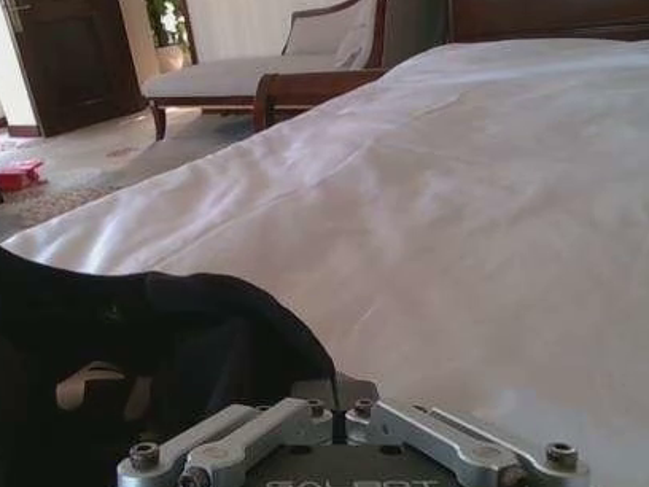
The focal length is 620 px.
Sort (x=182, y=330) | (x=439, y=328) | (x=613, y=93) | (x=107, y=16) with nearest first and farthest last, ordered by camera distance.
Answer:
(x=182, y=330) < (x=439, y=328) < (x=613, y=93) < (x=107, y=16)

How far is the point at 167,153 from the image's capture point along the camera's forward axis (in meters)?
3.596

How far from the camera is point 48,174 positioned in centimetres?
352.7

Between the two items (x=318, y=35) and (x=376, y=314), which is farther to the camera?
(x=318, y=35)

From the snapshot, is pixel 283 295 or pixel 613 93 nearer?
pixel 283 295

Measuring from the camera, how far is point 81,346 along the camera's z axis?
0.321 m

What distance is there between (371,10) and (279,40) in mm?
1274

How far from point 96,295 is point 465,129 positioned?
1.841ft

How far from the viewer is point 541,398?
31.5 cm

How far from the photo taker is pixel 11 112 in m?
4.596

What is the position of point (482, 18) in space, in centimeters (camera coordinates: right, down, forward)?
(71.1, -101.7, 283.9)

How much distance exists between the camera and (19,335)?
31.8cm

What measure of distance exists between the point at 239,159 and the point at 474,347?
55.3cm

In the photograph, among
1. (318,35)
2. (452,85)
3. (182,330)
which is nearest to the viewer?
(182,330)

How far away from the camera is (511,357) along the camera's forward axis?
1.140 ft

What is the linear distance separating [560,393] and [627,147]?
1.337 feet

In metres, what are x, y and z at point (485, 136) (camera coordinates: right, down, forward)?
(0.187, -0.125, 0.734)

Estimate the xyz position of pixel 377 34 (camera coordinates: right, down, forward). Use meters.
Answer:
(0.241, -0.961, 2.876)

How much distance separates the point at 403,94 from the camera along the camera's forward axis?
1042 mm

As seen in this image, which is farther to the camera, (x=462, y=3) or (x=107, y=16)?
(x=107, y=16)

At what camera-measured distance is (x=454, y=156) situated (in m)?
0.684

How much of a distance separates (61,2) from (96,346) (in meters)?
4.843

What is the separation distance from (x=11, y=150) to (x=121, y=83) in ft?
3.462
